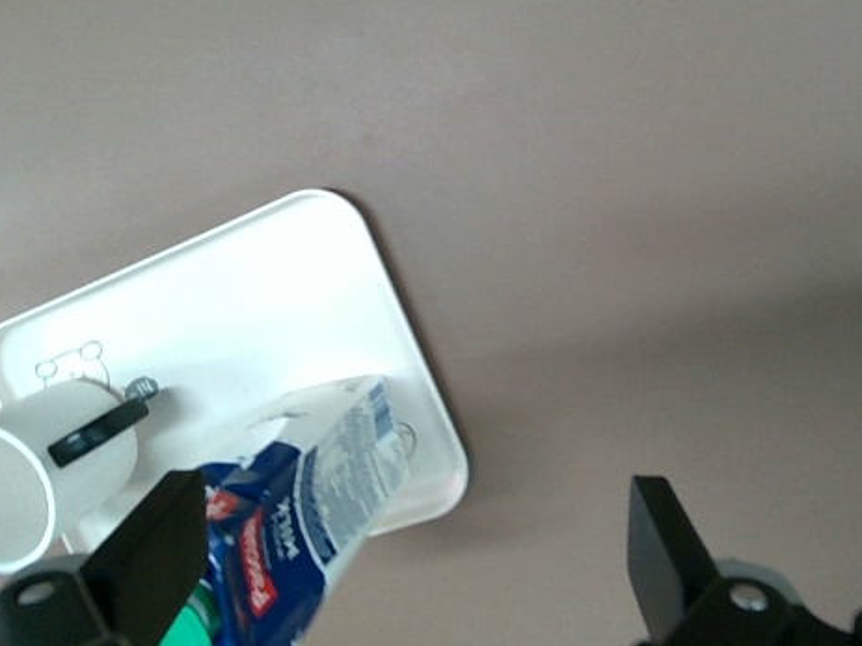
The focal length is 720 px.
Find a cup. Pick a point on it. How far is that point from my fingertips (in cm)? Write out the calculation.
Where the fingertips would meet: at (424, 494), depth: about 16.4 cm
Cup: at (10, 479), depth: about 49.0 cm
Ahead = object depth - fingertip depth = 49.0 - 16.4 = 32.6 cm
Right of the fingertips: about -30.6 cm
Down from the fingertips: about 11.0 cm
Straight-line distance = sqrt(ahead^2 + right^2 + down^2) = sqrt(32.6^2 + (-30.6)^2 + 11.0^2) = 46.0 cm
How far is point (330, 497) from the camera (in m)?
0.373
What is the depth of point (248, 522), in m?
0.304
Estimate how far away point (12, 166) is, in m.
0.488
